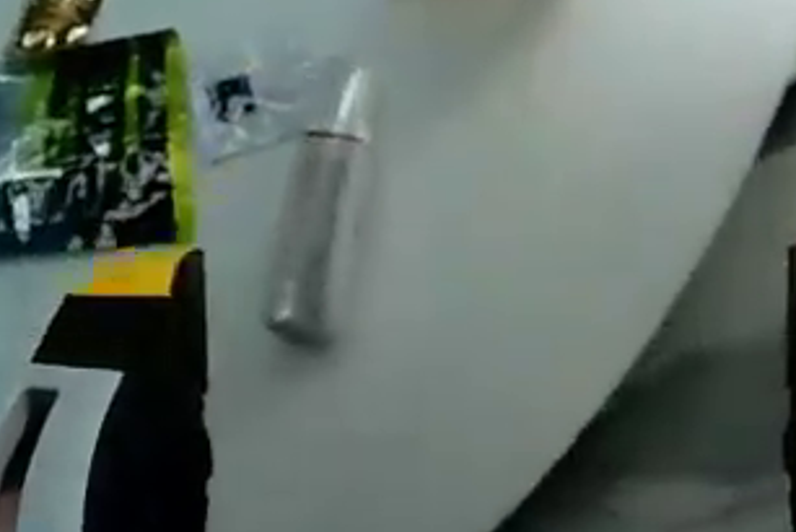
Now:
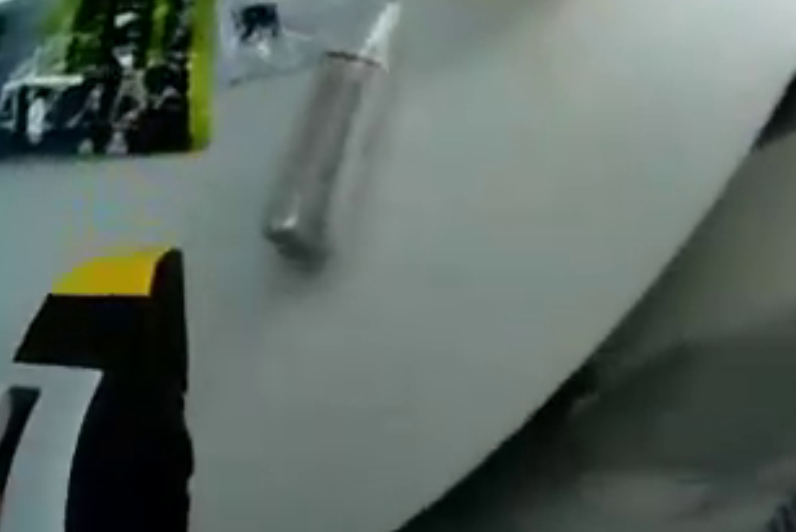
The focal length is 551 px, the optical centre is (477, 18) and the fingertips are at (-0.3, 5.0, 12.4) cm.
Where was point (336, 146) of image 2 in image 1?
[325, 230]
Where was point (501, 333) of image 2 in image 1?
[512, 392]
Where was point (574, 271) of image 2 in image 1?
[581, 319]
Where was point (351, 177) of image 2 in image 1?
[344, 258]
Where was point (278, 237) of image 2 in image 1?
[276, 327]
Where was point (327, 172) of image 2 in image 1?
[319, 256]
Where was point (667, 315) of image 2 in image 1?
[684, 330]
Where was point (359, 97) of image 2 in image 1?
[343, 175]
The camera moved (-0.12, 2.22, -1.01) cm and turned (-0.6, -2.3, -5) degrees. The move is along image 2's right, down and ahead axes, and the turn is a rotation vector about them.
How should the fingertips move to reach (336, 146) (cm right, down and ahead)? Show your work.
Match in image 1: (325, 230)
Lens distortion: too large to triangulate
Estimated depth ≈ 19.7 cm
Right of the camera ≈ -5.3 cm
Down from the camera ≈ 4.8 cm
From the fingertips = (right, down, depth) - fingertips = (-5.3, 4.8, 19.7) - (-0.3, 5.0, 12.4) = (-5.0, -0.2, 7.3) cm
Between the fingers? no
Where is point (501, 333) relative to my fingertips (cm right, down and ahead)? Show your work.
Match in image 1: (512, 392)
Lens distortion: too large to triangulate
Estimated depth ≈ 18.6 cm
Right of the camera ≈ 0.9 cm
Down from the camera ≈ 12.1 cm
From the fingertips = (right, down, depth) - fingertips = (0.9, 12.1, 18.6) - (-0.3, 5.0, 12.4) = (1.2, 7.1, 6.2) cm
Between the fingers? no
